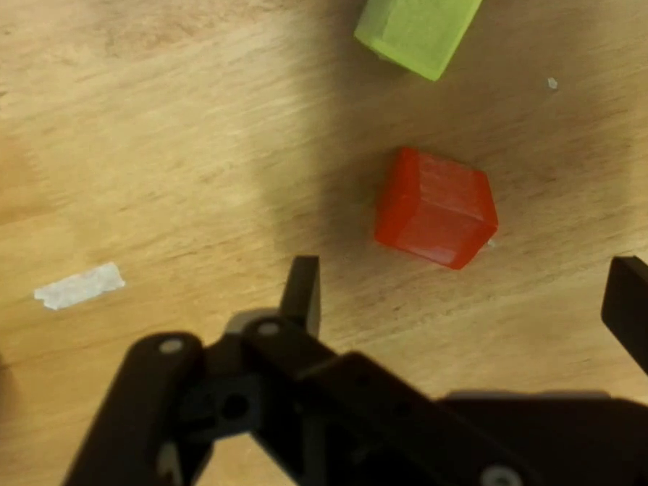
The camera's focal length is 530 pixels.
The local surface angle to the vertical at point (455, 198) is 16°.
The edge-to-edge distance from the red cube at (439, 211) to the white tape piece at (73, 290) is 11.7 centimeters.
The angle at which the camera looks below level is 69°.
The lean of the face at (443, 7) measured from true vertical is 86°.
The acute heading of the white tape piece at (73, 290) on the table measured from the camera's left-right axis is 22°.
